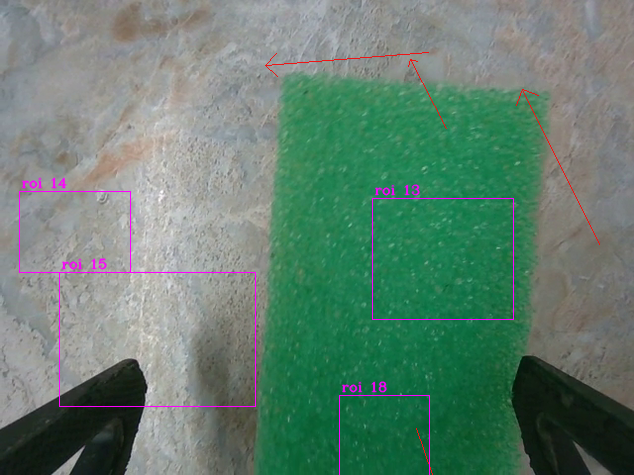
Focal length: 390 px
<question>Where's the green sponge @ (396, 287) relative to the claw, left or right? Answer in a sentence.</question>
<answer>To line up with the green sponge @ (396, 287), the gripper must shift right.</answer>
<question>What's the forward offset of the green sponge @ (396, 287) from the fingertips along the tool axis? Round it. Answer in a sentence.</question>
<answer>Depth-wise, along the approach, the green sponge @ (396, 287) lies in front of the fingers by 3 centimeters.</answer>
